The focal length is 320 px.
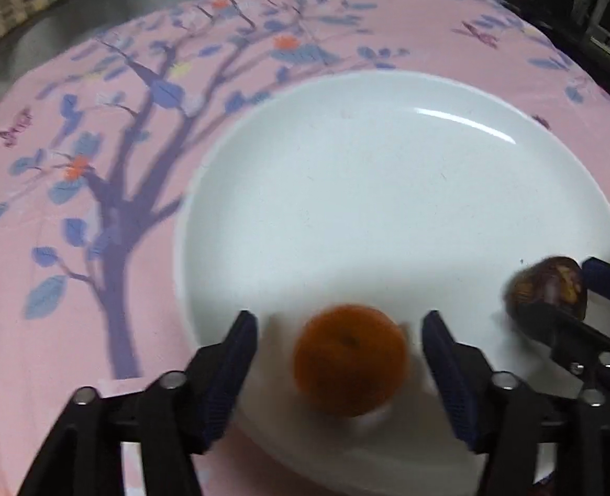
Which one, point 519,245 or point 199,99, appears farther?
point 199,99

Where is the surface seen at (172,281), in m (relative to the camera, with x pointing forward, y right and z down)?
(0.163, -0.072, 0.018)

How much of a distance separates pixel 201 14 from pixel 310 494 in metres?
0.500

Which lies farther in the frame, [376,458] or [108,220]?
[108,220]

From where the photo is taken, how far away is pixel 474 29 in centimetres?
32.1

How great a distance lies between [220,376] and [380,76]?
0.212 meters

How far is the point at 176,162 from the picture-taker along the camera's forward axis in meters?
0.209

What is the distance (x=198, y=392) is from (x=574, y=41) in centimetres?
118.8

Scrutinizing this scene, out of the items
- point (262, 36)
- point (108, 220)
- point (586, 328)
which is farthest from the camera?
point (262, 36)

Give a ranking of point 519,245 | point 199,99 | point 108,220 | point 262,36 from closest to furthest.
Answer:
point 519,245 → point 108,220 → point 199,99 → point 262,36

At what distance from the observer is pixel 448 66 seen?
0.264 m

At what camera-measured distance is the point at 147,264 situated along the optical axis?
0.169 meters

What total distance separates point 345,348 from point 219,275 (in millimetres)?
69

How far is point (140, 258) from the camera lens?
6.71 inches

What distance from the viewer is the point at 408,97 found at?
204 millimetres

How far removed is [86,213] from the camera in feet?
0.623

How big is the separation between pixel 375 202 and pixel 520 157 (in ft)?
0.389

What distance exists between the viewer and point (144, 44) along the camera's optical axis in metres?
0.311

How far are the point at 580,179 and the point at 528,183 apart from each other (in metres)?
0.041

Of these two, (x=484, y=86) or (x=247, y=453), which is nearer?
(x=247, y=453)

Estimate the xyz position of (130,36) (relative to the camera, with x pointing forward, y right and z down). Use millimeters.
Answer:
(336, -260, -294)

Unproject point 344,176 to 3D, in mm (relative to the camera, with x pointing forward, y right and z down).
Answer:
(188, 23, -43)

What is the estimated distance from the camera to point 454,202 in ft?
0.584
